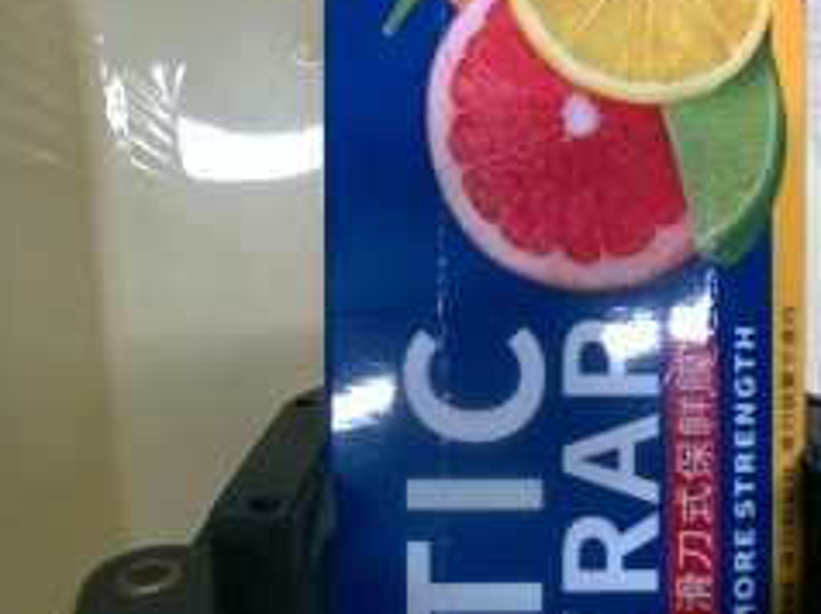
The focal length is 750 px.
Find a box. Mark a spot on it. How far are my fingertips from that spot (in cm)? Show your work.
Where the fingertips would meet: pixel (540, 439), depth ≈ 11.4 cm
Box: pixel (564, 177), depth ≈ 8.4 cm
Forward = object depth − fingertip depth = 8.4 − 11.4 = -3.0 cm
Right of the fingertips ≈ 0.0 cm
Down from the fingertips ≈ -3.1 cm
Distance = √(forward² + right² + down²) = √((-3.0)² + 0.0² + (-3.1)²) = 4.3 cm
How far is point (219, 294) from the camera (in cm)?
24.8
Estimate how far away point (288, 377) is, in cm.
25.8
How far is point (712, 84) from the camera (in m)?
0.084
